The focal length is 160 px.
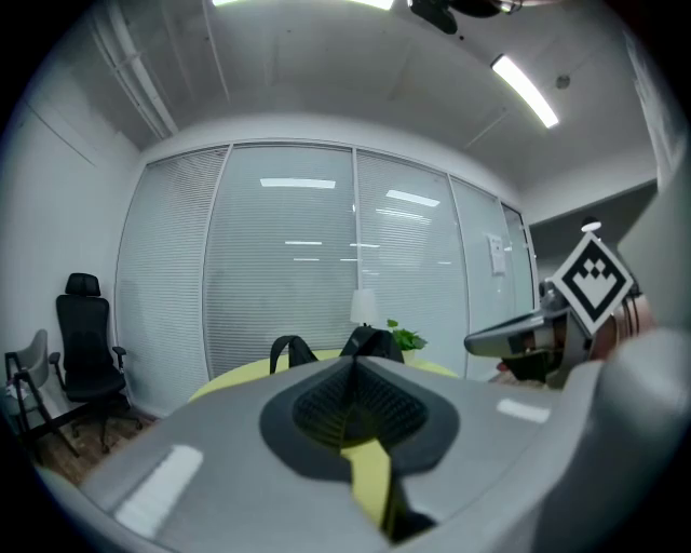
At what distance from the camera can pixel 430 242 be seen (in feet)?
4.391

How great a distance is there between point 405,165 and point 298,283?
1.521m

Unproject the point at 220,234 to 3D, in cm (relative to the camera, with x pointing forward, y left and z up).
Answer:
(96.1, 89.1, 29.0)

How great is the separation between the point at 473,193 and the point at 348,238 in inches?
72.26

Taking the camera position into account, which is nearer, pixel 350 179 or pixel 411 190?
pixel 350 179

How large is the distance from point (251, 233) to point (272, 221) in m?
0.172

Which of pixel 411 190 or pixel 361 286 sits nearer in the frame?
pixel 361 286

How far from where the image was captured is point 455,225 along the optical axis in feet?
4.785

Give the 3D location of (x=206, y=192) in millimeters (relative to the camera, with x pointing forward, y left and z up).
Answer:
(959, 1103, 654)

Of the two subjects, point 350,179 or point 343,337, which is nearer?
point 343,337

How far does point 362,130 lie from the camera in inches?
53.31

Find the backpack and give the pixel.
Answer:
[366,341]

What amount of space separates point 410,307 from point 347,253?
0.643 m

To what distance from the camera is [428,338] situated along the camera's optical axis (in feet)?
3.988

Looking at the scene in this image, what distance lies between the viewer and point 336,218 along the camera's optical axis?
1.165 m

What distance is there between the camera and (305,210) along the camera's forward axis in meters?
1.123

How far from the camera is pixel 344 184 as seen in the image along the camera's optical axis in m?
1.222

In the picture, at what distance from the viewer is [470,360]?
51.78 inches
